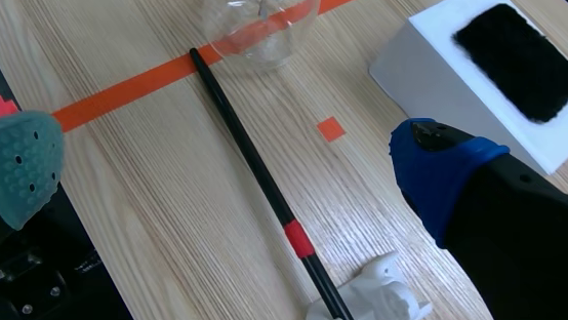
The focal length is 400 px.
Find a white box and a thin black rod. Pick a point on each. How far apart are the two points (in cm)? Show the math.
White box: pixel (422, 70), depth ≈ 33.0 cm
Thin black rod: pixel (335, 306), depth ≈ 25.3 cm
Offset in the image plane ≈ 18.1 cm
Depth offset = 33.0 - 25.3 = 7.7 cm
Total distance = √(offset in the image plane² + depth offset²) = √(18.1² + 7.7²) = 19.7 cm
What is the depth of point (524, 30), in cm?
32.8
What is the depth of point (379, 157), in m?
0.35
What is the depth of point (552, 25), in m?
0.47
